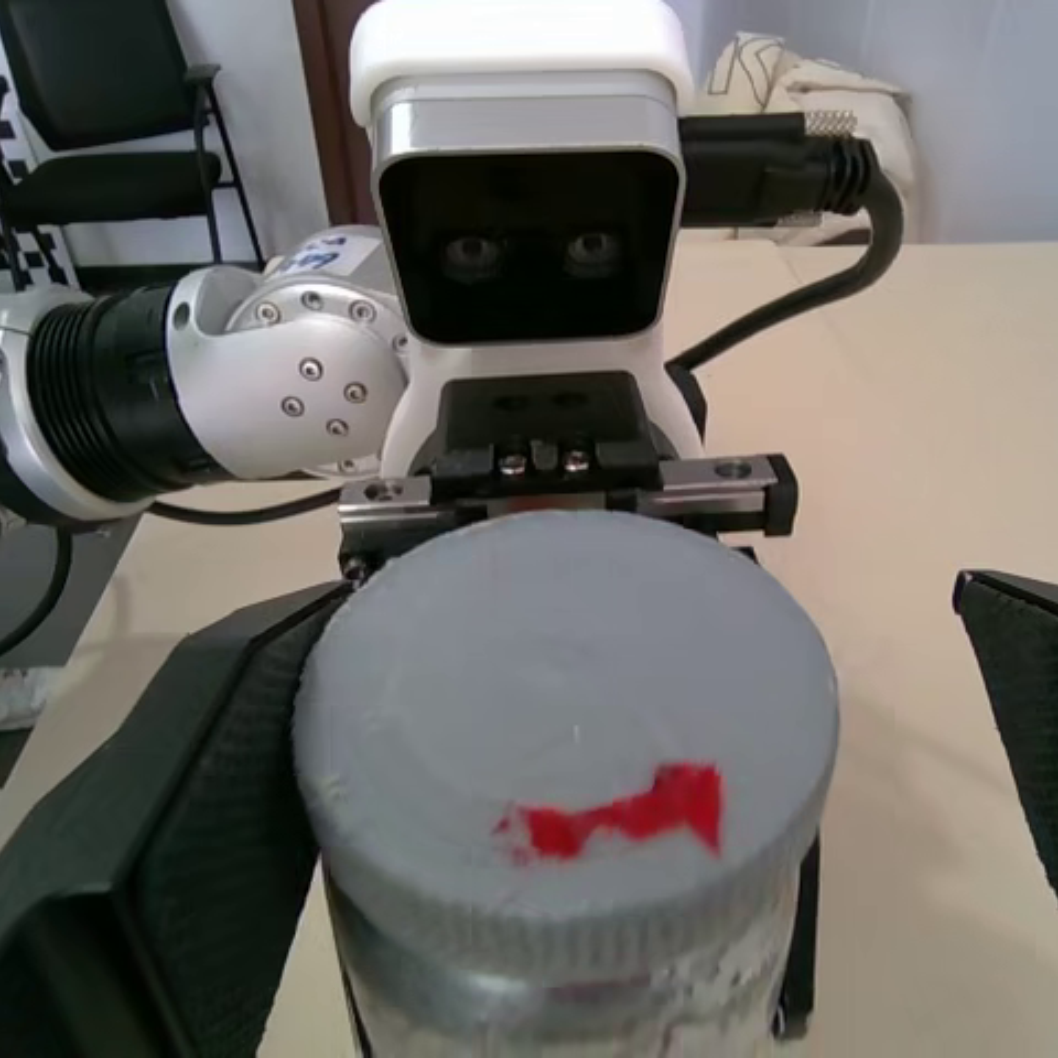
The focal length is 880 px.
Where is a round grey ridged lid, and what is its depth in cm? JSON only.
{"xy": [532, 662], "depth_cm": 7.9}
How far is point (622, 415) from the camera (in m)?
0.146
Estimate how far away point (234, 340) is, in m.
0.213
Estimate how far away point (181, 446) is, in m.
0.227
